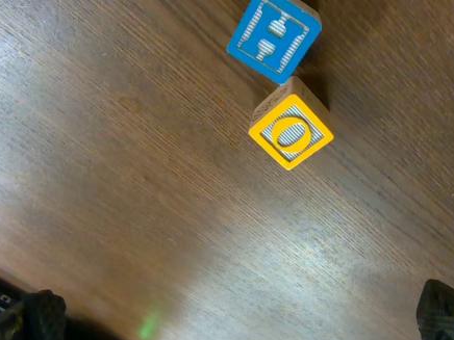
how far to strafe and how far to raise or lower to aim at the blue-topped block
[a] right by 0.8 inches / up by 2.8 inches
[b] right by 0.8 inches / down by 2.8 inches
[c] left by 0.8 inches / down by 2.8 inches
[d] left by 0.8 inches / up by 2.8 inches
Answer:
a
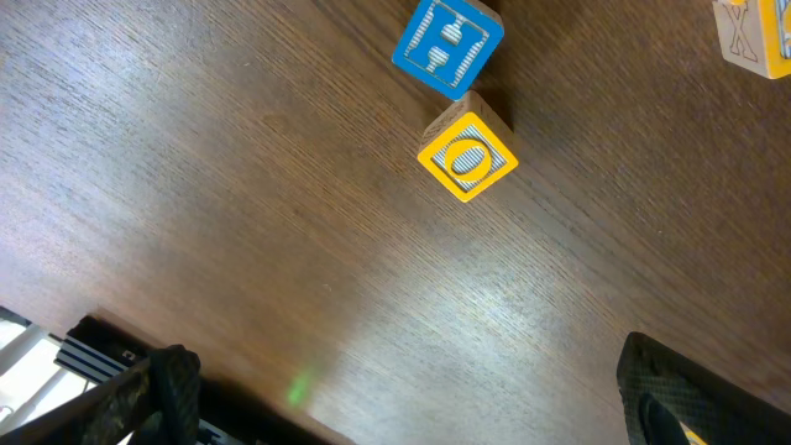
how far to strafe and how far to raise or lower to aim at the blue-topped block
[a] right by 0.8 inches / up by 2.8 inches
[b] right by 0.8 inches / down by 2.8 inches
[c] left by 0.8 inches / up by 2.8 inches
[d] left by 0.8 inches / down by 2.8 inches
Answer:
a
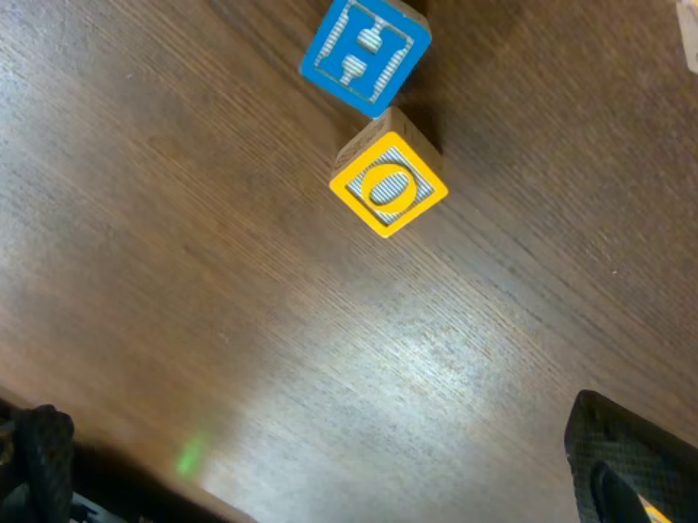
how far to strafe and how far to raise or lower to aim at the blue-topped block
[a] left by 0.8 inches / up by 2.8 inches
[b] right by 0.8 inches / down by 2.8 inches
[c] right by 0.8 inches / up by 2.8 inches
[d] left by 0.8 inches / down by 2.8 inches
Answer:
c
